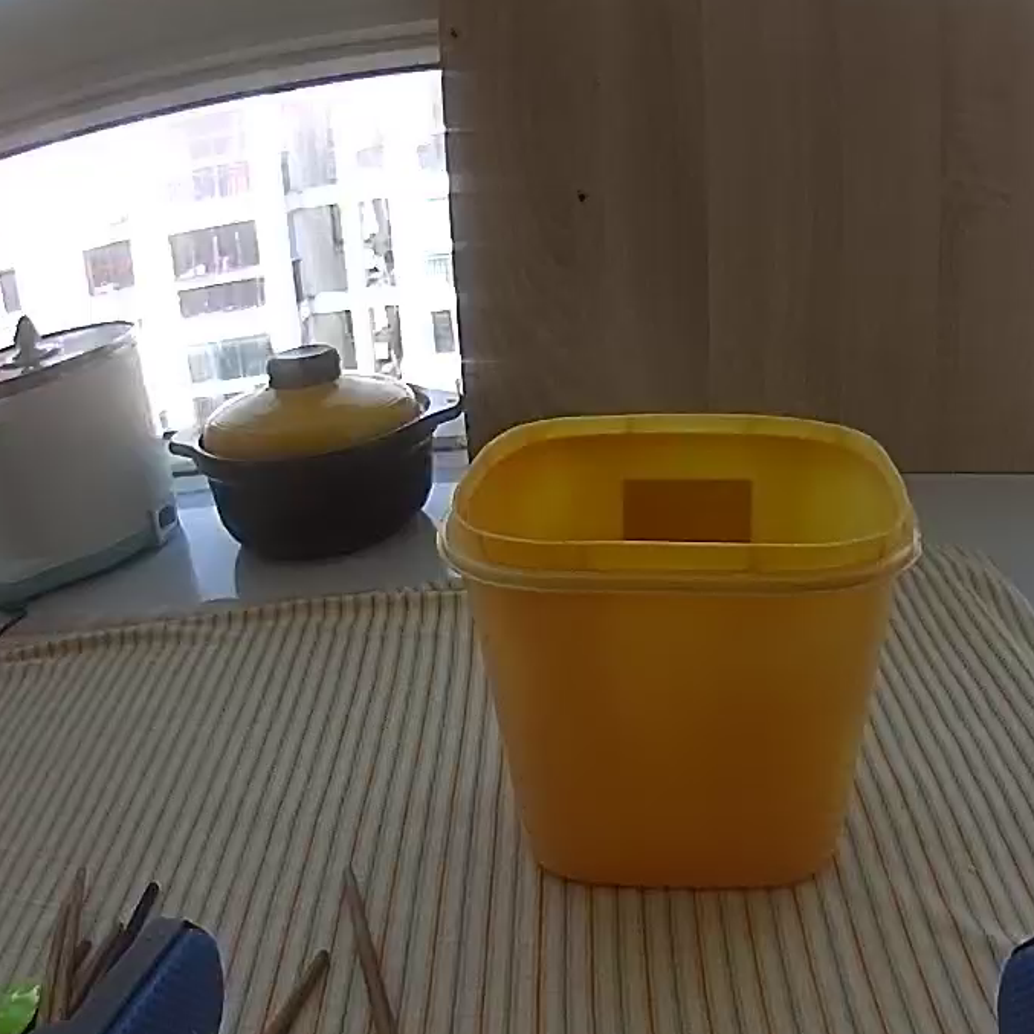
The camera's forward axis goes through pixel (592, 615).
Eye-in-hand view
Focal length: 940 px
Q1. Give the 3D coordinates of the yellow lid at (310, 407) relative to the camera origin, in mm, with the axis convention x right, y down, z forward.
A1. (-185, -155, 558)

